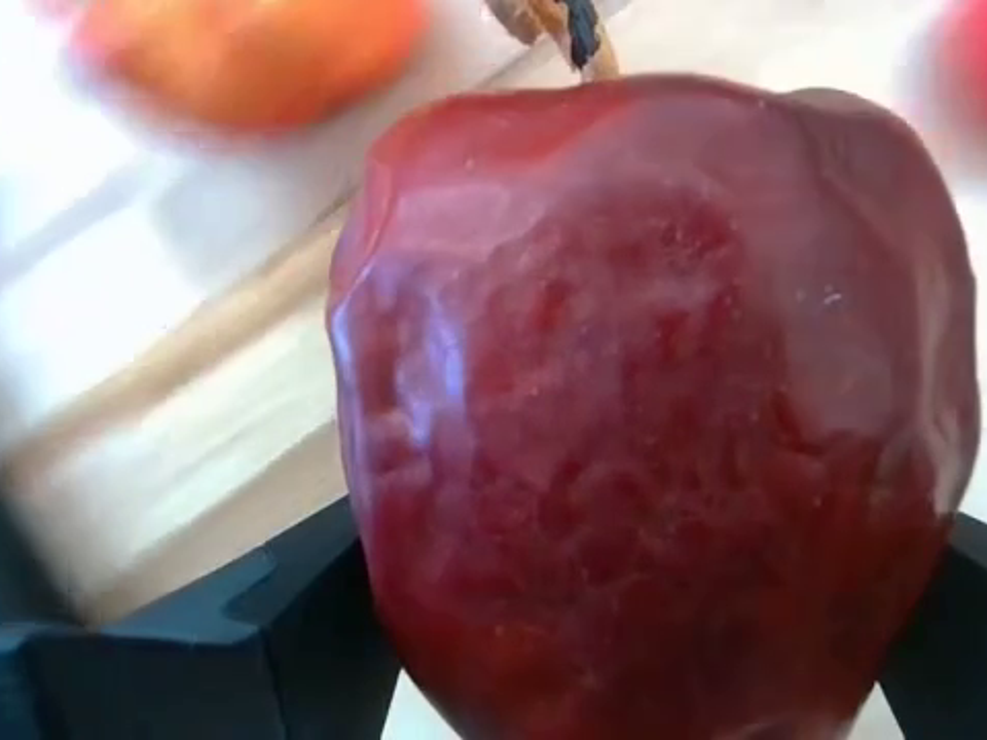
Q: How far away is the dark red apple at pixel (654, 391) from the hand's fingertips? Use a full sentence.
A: The straight-line distance between the gripper tips and the dark red apple at pixel (654, 391) is 2.2 inches.
